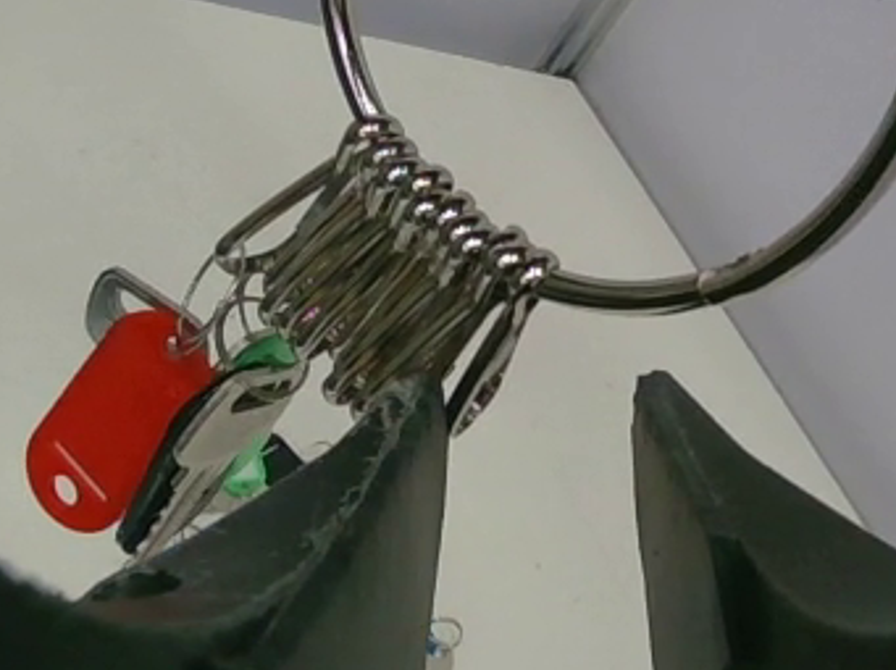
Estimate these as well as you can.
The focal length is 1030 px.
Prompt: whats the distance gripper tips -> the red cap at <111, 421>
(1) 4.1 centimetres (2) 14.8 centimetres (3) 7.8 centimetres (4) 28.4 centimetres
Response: 3

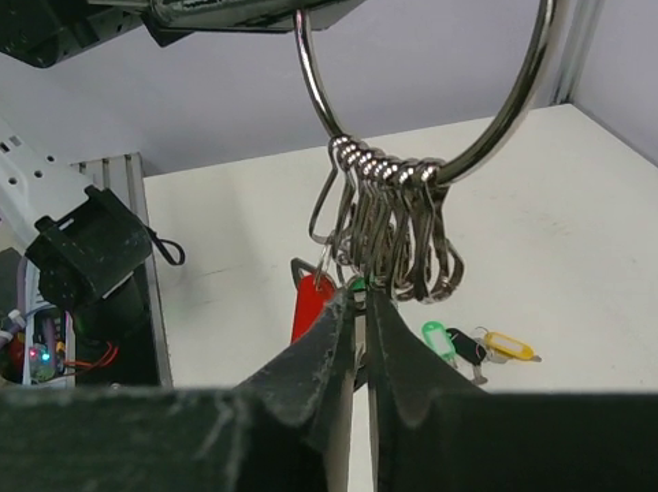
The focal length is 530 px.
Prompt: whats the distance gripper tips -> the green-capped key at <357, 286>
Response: 0.4 centimetres

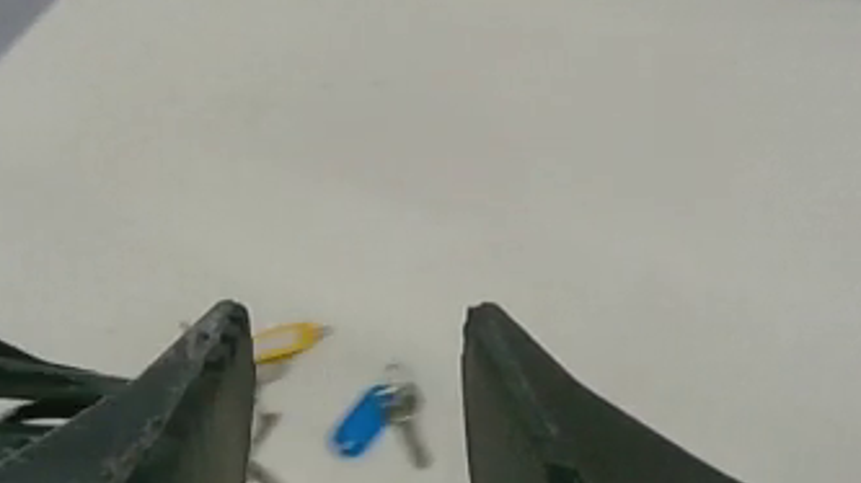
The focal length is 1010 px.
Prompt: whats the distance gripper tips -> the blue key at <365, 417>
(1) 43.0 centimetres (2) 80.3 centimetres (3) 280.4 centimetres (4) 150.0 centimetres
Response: 1

